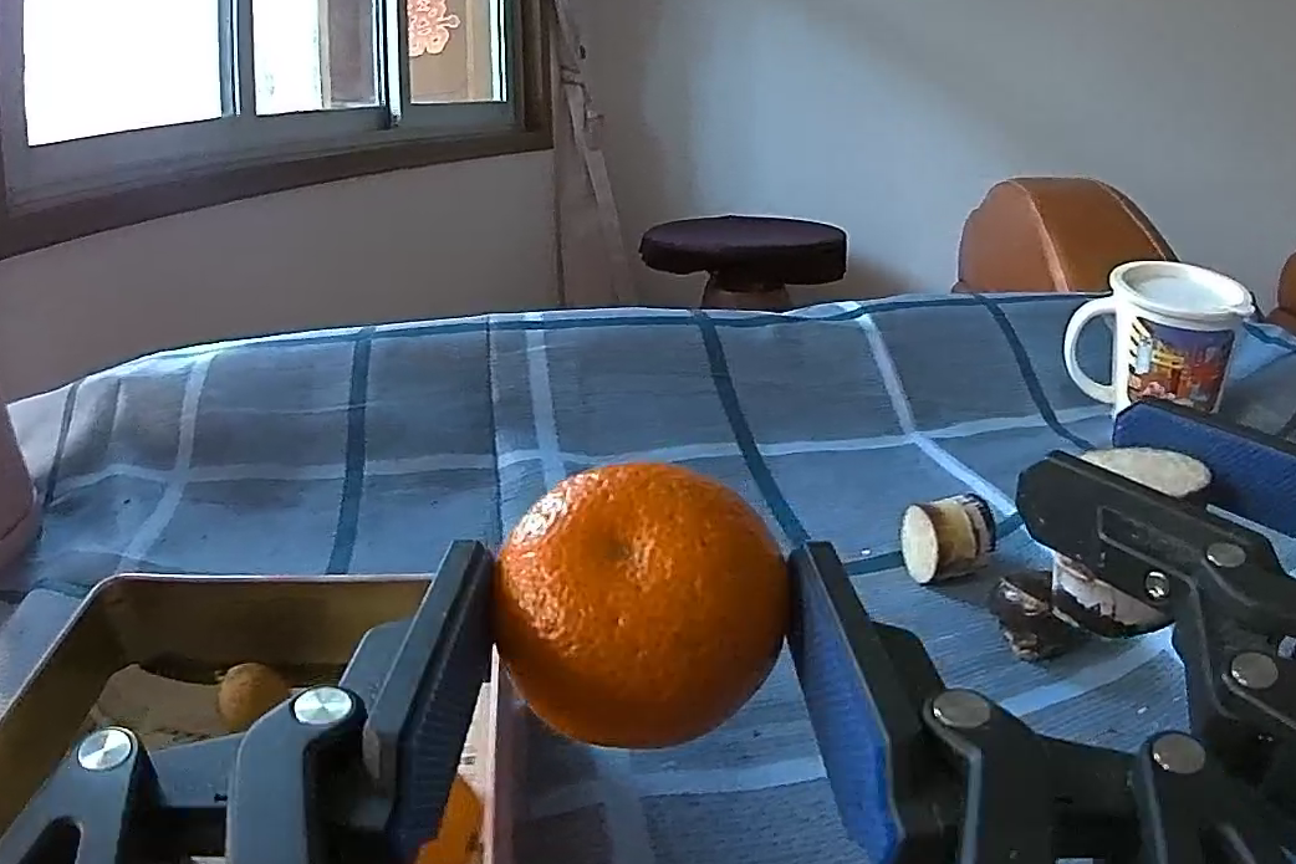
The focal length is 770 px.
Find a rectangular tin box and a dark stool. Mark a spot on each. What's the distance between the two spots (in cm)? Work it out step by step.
Rectangular tin box: at (44, 700), depth ≈ 16.3 cm
Dark stool: at (743, 252), depth ≈ 211.2 cm
Difference in the image plane ≈ 63.2 cm
Depth difference = 211.2 - 16.3 = 194.9 cm
Distance = sqrt(difference in the image plane^2 + depth difference^2) = sqrt(63.2^2 + 194.9^2) = 204.9 cm
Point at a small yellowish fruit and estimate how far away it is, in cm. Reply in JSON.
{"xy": [251, 690], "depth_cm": 20.1}
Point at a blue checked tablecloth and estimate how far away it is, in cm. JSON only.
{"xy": [504, 402], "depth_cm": 41.7}
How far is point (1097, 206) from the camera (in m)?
1.283
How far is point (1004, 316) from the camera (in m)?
0.484
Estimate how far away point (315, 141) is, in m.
1.539
